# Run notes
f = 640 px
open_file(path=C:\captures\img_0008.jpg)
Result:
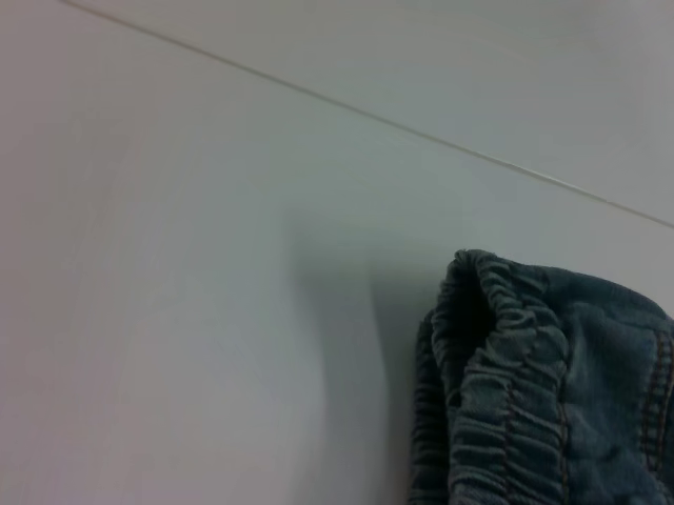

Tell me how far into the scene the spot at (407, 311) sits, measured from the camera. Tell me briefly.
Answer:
About 27.2 centimeters from the camera.
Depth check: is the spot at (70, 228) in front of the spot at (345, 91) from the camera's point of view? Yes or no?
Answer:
yes
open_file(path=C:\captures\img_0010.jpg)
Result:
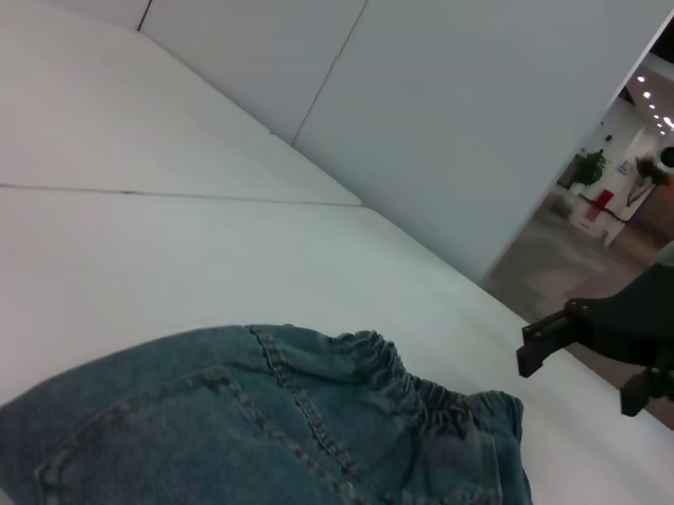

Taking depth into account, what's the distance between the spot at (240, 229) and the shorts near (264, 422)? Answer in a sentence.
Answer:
They're about 31.3 centimeters apart.
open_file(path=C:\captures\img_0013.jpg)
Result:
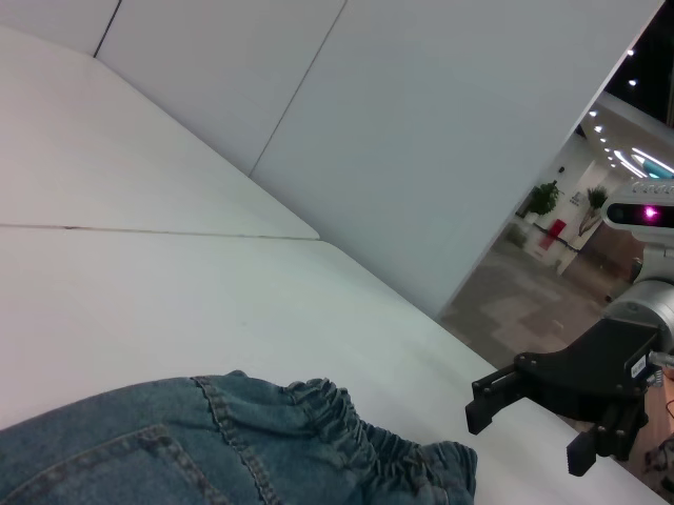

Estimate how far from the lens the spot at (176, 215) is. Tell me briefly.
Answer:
70.0 centimeters from the camera.
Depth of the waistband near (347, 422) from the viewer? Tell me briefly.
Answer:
Maybe 42.4 centimeters.
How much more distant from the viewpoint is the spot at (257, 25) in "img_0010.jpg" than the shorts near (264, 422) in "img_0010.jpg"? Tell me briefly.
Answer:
Estimated 72.7 centimeters.
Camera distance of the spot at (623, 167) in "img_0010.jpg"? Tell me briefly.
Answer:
About 345.2 centimeters from the camera.
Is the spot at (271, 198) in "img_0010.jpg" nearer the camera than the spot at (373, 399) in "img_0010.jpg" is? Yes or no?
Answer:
no
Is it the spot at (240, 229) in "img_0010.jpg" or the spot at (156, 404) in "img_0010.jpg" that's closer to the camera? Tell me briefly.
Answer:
The spot at (156, 404) in "img_0010.jpg", it seems.
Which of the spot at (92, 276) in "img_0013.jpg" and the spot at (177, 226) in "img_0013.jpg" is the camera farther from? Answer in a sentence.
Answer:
My answer is the spot at (177, 226) in "img_0013.jpg".
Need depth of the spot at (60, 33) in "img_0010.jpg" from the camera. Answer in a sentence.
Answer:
The spot at (60, 33) in "img_0010.jpg" sits about 92.0 centimeters away.
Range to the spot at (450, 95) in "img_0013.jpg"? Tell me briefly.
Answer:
About 88.5 centimeters.
